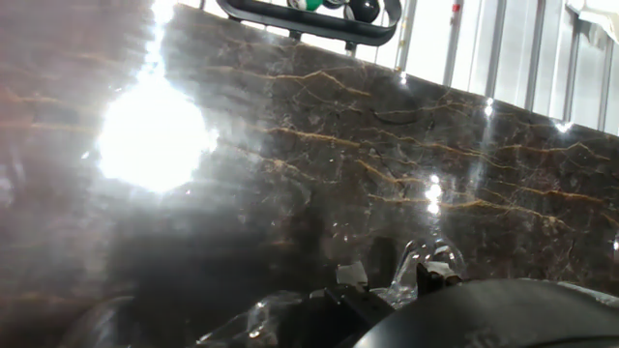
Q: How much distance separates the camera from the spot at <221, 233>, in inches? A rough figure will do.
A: ~12 inches
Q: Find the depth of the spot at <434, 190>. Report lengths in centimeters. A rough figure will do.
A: ~35 centimeters
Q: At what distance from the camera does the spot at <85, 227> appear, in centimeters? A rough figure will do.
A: ~27 centimeters
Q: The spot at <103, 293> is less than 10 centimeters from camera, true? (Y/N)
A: N
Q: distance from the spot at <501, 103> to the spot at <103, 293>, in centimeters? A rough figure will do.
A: ~34 centimeters
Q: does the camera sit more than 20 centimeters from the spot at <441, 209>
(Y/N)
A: Y
